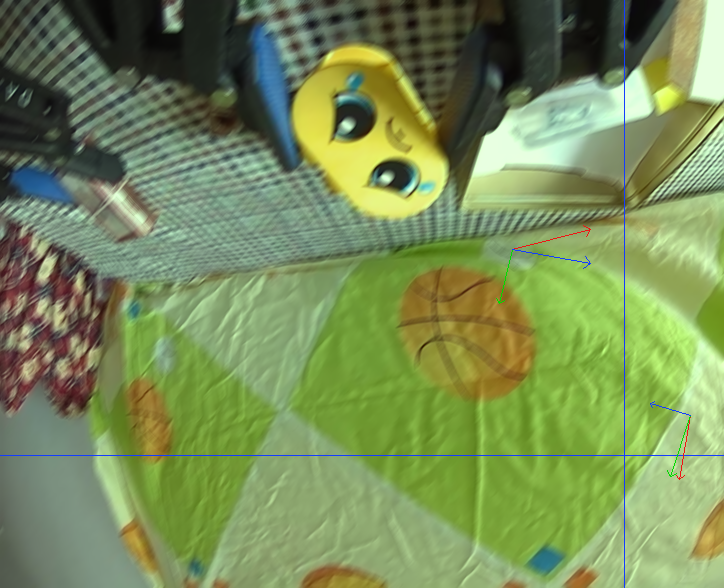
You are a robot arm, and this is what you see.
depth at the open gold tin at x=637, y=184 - 0.231 metres
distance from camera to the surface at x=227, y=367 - 0.463 metres
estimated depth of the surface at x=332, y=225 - 0.380 metres
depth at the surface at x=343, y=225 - 0.380 metres
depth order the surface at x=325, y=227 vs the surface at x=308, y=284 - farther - The surface at x=308, y=284
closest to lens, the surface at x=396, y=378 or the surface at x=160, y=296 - The surface at x=396, y=378
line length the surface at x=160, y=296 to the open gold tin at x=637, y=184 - 0.702 metres
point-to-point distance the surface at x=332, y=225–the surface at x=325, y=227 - 0.009 metres
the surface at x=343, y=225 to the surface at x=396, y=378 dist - 0.187 metres
